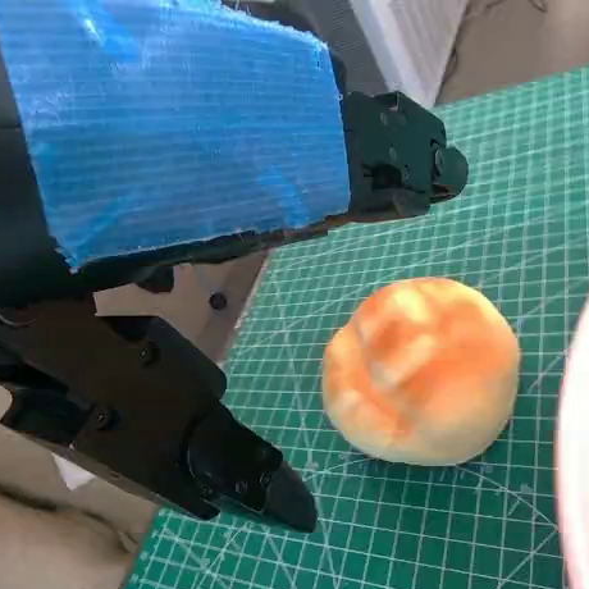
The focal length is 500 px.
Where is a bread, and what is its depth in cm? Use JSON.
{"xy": [421, 370], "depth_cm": 17.4}
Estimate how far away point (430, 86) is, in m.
1.412
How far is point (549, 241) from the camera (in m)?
0.238
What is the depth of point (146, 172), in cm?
5.6
